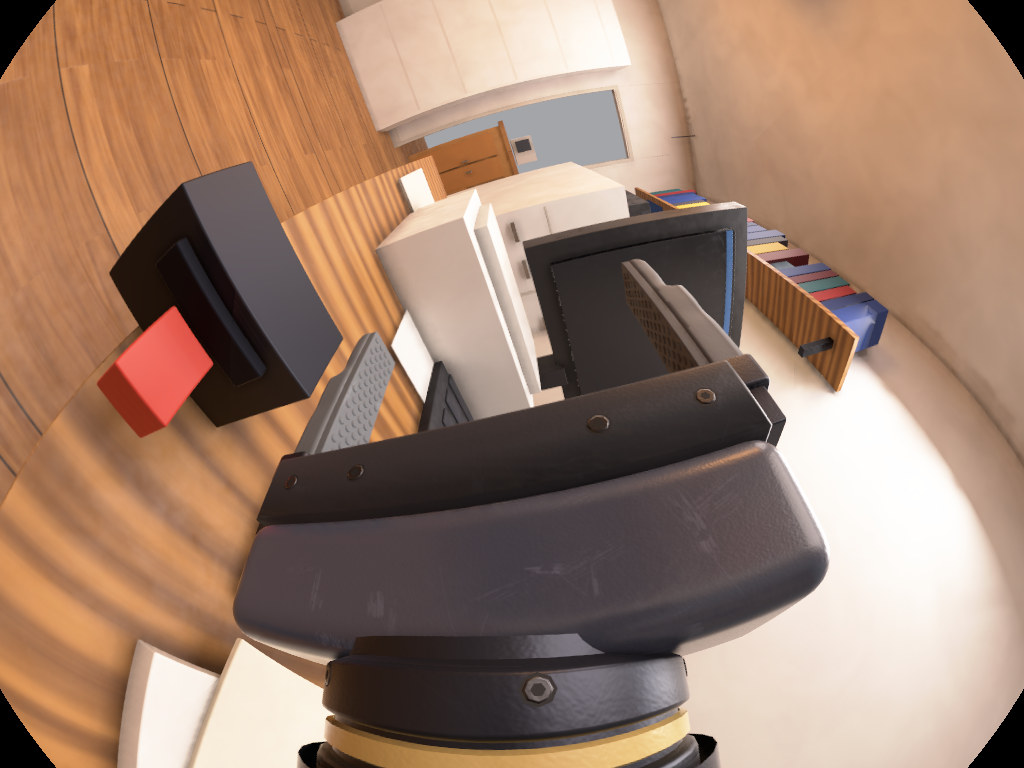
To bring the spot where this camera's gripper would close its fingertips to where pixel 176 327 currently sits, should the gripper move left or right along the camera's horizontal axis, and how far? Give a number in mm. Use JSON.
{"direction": "left", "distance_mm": 182}

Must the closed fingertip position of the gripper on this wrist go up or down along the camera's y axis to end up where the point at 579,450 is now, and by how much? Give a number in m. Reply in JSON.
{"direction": "down", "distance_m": 0.041}

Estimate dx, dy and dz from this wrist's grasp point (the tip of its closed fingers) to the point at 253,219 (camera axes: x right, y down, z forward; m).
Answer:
(-0.160, -0.075, 0.019)

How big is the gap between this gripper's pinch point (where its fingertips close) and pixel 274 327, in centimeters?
14.5

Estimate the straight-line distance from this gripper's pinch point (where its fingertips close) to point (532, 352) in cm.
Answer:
78.3

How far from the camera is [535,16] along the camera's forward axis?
6.157 feet

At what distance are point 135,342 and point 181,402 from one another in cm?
4.3

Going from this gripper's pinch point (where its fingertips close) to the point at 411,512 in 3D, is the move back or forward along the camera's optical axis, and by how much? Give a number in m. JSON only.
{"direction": "back", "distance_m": 0.093}

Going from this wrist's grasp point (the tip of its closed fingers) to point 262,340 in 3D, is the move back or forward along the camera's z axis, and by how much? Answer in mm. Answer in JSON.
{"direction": "forward", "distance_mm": 26}

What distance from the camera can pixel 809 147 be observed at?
1374 millimetres

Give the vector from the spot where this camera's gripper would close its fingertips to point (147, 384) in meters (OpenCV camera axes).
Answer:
(-0.178, 0.030, -0.039)

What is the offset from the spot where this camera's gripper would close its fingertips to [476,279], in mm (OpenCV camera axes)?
(-62, -167, 505)

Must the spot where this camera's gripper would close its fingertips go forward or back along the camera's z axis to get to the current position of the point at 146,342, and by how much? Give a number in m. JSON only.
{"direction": "back", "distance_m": 0.038}

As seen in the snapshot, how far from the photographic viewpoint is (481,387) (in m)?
0.83

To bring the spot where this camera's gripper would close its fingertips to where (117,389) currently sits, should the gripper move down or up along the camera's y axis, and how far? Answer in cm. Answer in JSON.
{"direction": "down", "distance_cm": 3.3}

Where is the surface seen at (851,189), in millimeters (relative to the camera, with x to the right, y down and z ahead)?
(1974, -1131, 1190)

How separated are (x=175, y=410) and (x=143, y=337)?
0.141 feet

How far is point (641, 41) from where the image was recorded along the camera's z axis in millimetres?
2200

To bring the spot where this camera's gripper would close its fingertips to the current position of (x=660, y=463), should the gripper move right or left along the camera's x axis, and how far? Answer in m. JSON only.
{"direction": "right", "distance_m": 0.029}

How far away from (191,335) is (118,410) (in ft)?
0.22
